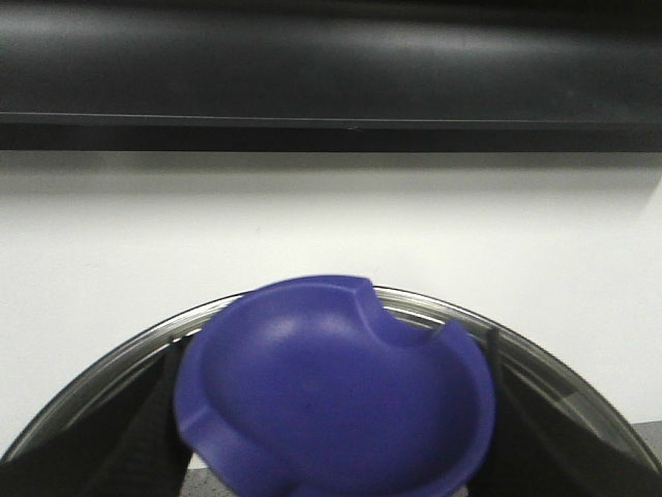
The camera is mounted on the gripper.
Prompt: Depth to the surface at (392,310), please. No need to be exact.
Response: About 17 centimetres.

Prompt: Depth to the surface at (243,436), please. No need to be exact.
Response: About 9 centimetres.

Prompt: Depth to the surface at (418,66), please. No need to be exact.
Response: About 35 centimetres.

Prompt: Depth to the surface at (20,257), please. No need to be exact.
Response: About 39 centimetres.

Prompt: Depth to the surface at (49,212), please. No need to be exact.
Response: About 38 centimetres.

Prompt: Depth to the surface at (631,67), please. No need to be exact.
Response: About 39 centimetres.

